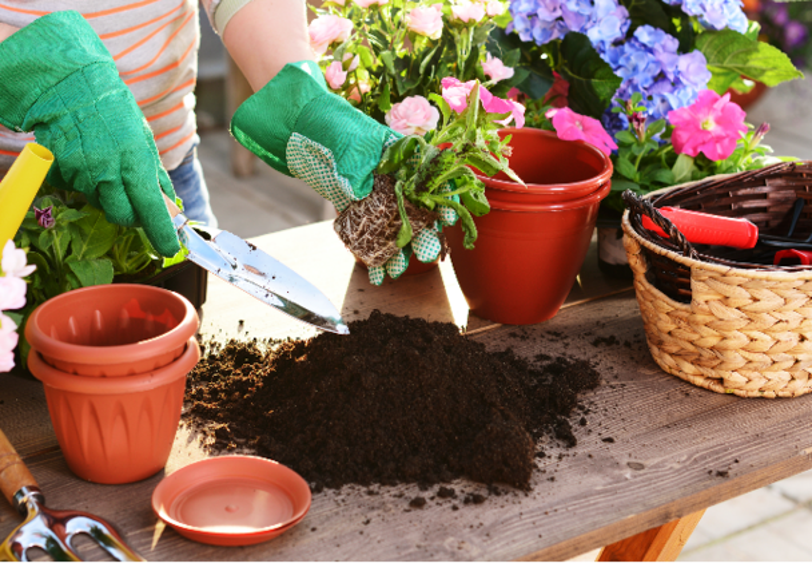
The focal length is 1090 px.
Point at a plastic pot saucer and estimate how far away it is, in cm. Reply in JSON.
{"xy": [233, 500], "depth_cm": 82.4}
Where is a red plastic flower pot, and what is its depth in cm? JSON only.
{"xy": [532, 229], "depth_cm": 103.8}
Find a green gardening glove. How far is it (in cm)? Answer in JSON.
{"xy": [322, 146], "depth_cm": 96.6}
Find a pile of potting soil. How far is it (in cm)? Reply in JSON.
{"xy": [385, 404], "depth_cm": 90.6}
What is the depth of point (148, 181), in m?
0.907
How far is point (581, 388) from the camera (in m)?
0.986
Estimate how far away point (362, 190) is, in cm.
96.4
